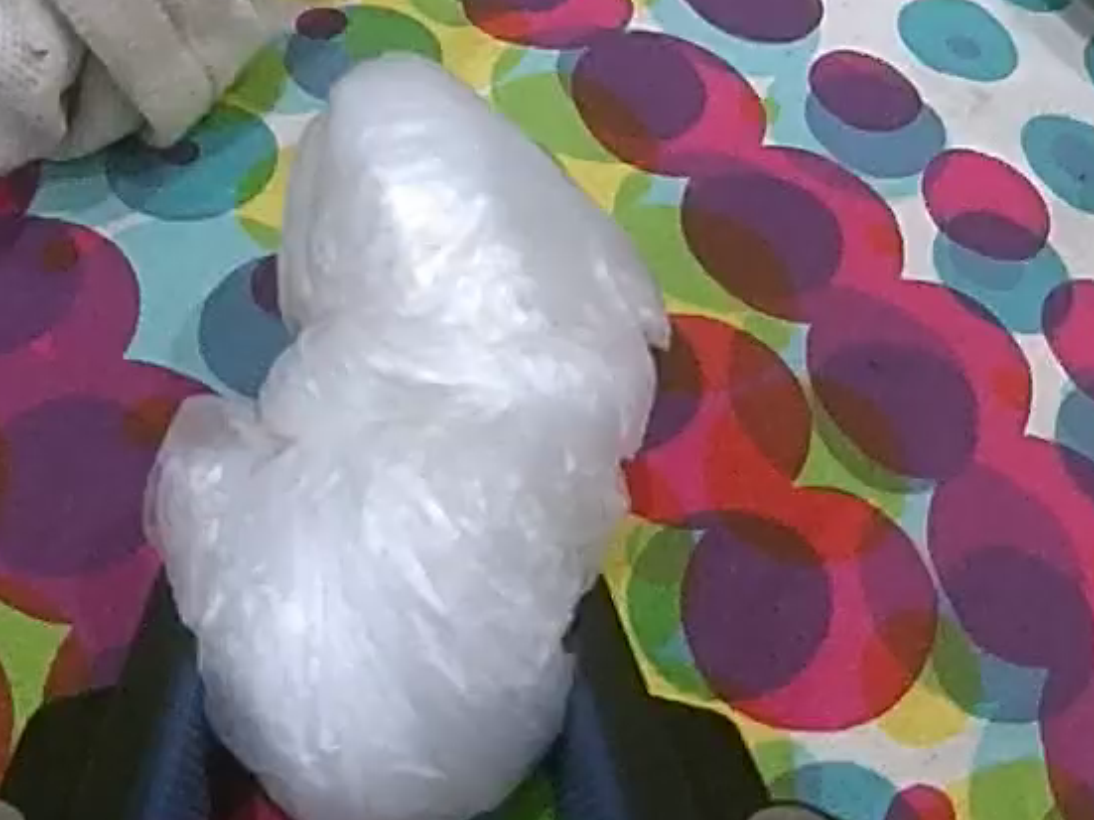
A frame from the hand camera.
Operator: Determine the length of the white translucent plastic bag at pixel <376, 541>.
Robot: About 7 centimetres.
